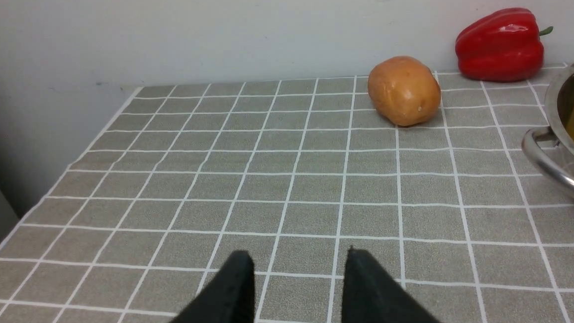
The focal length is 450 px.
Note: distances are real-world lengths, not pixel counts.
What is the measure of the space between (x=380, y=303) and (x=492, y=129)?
398 millimetres

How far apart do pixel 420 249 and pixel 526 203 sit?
0.323 ft

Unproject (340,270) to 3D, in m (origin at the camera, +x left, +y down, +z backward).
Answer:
(-0.038, 0.077, -0.314)

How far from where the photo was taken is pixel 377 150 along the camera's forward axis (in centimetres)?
43.2

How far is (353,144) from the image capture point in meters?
0.44

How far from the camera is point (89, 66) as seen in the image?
622 millimetres

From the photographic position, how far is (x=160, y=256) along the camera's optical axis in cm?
34.8

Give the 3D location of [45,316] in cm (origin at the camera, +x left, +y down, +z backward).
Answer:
(16.8, 10.8, -31.3)

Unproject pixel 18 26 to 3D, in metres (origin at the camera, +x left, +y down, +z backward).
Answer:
(0.355, -0.179, -0.600)

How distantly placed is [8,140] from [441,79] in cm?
66.3

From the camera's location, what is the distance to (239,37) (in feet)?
1.86

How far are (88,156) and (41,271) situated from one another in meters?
0.17

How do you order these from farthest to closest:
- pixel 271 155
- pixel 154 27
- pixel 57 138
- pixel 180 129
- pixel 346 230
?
pixel 57 138, pixel 154 27, pixel 180 129, pixel 271 155, pixel 346 230

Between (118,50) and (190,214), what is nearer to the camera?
(190,214)

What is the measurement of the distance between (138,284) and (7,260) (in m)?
0.13

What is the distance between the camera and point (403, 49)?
0.55 meters

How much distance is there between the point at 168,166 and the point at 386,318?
395mm

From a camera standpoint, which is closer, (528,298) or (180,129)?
(528,298)

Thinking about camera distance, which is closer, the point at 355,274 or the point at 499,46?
the point at 355,274

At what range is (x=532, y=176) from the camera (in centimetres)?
37.4

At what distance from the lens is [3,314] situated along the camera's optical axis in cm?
31.9

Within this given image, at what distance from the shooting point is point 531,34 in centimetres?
46.7

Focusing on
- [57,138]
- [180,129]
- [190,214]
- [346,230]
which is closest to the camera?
[346,230]
